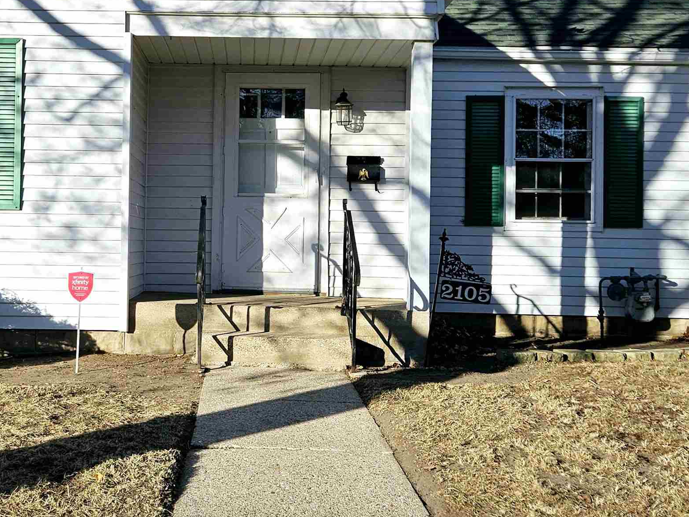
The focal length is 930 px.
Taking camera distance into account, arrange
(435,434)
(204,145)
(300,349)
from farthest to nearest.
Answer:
(204,145) → (300,349) → (435,434)

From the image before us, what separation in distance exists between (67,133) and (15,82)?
0.70 meters

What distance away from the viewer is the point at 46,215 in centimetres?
877

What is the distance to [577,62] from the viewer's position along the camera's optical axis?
34.9 ft

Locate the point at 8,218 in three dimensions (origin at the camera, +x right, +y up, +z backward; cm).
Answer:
(-326, 38, -872)

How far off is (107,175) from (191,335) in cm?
176

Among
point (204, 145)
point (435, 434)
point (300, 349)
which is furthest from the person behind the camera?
point (204, 145)

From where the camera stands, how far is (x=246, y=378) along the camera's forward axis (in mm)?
7886

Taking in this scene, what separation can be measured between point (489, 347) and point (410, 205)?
2126 millimetres

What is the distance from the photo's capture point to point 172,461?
5203mm

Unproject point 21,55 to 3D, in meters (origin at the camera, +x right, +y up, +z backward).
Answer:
(-3.11, 1.96, -8.64)

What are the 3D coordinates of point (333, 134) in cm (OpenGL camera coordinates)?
(-13, 138, -1036)

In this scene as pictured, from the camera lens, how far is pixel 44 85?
8.71m

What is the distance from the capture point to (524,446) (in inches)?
231

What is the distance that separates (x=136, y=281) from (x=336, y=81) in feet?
10.4

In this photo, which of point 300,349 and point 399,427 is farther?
point 300,349

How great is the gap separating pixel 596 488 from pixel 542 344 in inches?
210

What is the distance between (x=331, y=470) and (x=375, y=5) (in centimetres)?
510

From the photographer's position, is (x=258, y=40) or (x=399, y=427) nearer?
(x=399, y=427)

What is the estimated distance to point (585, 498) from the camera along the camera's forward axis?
5.01 m

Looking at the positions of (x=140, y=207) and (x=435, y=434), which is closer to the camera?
(x=435, y=434)

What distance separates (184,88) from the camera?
1016 centimetres

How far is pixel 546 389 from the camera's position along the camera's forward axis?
761cm
